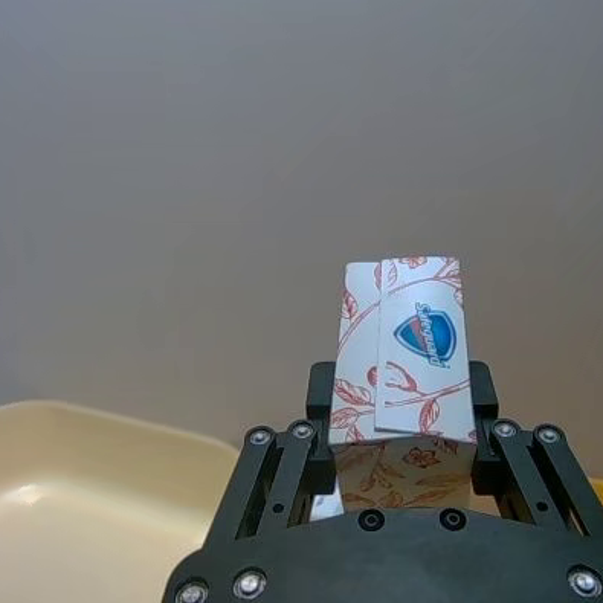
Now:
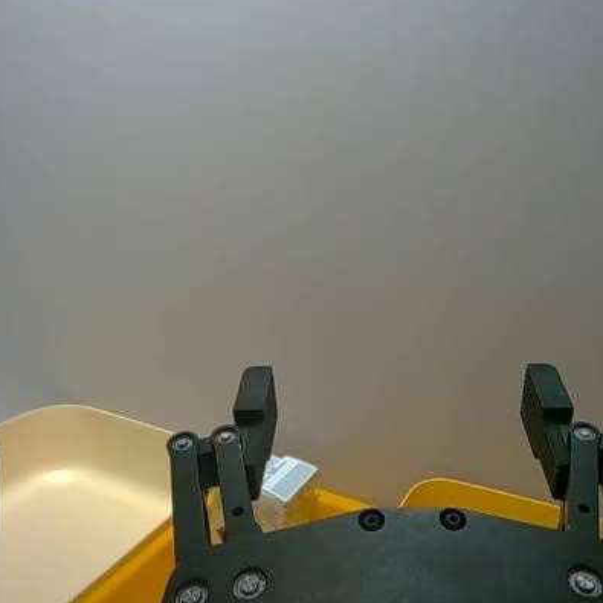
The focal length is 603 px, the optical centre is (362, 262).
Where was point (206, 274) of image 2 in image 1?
[209, 222]
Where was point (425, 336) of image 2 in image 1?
[532, 297]
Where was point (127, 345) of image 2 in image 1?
[103, 322]
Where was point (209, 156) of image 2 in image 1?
[205, 52]
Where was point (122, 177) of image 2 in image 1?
[77, 91]
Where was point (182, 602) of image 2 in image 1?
on the gripper
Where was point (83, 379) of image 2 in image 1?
[46, 367]
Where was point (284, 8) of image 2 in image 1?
out of view
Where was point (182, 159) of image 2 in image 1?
[164, 59]
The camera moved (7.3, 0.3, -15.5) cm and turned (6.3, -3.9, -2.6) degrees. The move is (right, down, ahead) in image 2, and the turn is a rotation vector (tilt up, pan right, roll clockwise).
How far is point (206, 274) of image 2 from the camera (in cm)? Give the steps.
Same point in image 1: (209, 222)
Lens distortion: small
Without the rotation = (209, 222) rotated by (-6.3, 3.9, 2.6) degrees = (253, 283)
Shift in x = 253 - 206 = 47 px
Pixels from centre = 253 - 362 = -109 px
Depth = (focal length * move right - pixels from centre * move ahead) / shift = (603 * 7.3 - (-109) * (-15.5)) / 47 = (4401.9 - 1689.5) / 47 = 2712.4 / 47 = 57.7 cm
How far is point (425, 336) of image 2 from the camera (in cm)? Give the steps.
Same point in image 1: (532, 297)
Lens distortion: small
Without the rotation = (532, 297) rotated by (-6.3, 3.9, 2.6) degrees = (577, 375)
Shift in x = 577 - 425 = 152 px
Pixels from centre = 577 - 362 = 215 px
Depth = (focal length * move right - pixels from centre * move ahead) / shift = (603 * 7.3 - 215 * (-15.5)) / 152 = (4401.9 - (-3332.5)) / 152 = 7734.4 / 152 = 50.9 cm
